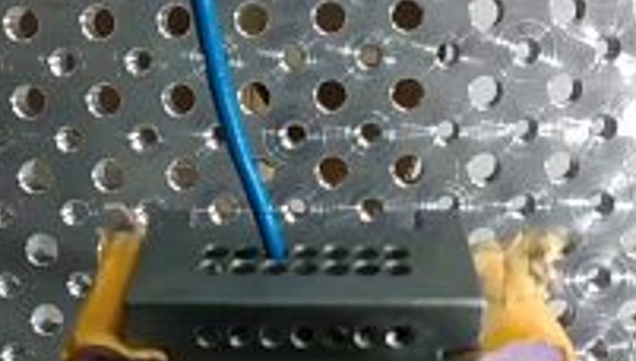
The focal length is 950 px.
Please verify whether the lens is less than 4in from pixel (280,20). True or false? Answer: false
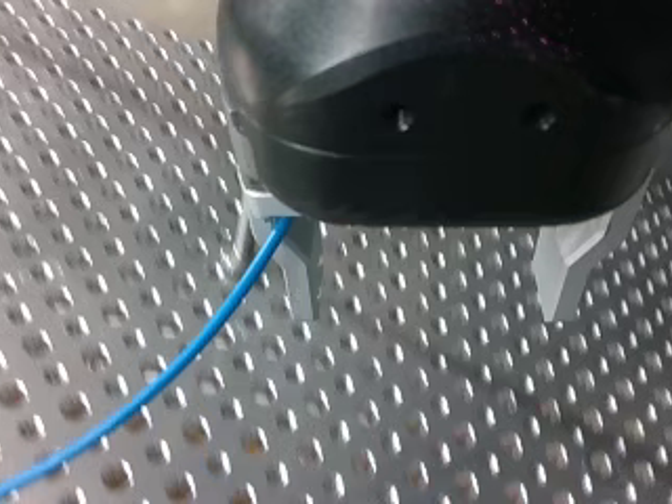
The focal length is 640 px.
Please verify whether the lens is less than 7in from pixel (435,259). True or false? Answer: false
